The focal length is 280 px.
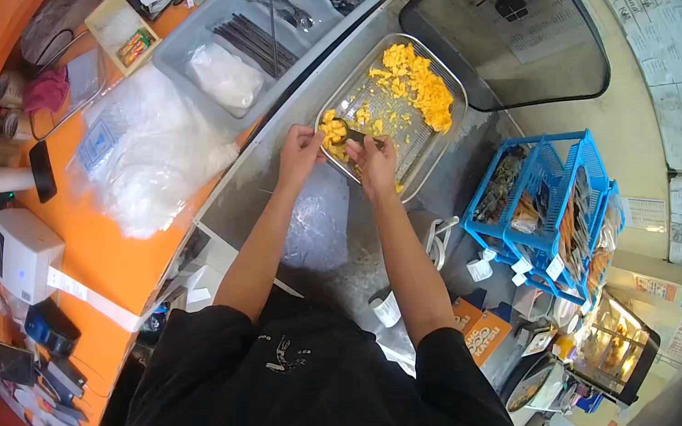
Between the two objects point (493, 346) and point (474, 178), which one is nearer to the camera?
point (493, 346)

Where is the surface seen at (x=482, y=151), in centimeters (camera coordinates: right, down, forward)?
(42.0, -17.4, 73.4)

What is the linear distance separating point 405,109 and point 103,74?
0.771m

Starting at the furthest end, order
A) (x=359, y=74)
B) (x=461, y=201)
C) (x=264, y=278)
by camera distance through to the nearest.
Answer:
(x=461, y=201) → (x=359, y=74) → (x=264, y=278)

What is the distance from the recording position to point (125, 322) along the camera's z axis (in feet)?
1.700

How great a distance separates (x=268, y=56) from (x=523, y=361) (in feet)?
4.917

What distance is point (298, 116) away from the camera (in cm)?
57.7

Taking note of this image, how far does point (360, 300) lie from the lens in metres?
0.671

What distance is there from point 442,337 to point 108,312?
2.452 feet

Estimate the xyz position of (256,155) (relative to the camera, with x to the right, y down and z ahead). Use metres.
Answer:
(-0.177, -0.121, 0.563)

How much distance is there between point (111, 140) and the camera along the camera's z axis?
1.422 feet

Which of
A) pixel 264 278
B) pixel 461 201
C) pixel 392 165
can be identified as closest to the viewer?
pixel 264 278

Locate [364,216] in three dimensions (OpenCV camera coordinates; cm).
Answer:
(5.9, 0.9, 68.9)

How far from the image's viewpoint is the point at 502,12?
45.4 centimetres

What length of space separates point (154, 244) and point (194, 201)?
0.150 meters

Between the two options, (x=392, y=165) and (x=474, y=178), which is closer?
(x=392, y=165)

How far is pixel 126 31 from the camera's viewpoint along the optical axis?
1.273 ft

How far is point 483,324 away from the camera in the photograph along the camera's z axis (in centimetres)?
69.8

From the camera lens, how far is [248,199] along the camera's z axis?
57.5cm

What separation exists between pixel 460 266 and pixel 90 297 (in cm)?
101.7

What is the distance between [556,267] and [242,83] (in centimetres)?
74.9

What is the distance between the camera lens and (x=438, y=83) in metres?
0.615
